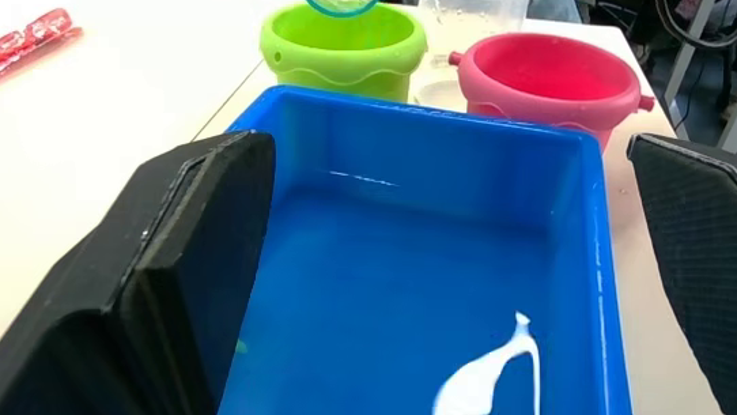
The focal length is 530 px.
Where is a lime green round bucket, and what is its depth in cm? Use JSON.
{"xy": [365, 55], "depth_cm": 32.8}
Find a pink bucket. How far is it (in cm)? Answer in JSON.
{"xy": [525, 76], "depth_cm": 38.8}
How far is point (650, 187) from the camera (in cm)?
9.2
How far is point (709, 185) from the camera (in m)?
0.074
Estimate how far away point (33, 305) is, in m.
0.054
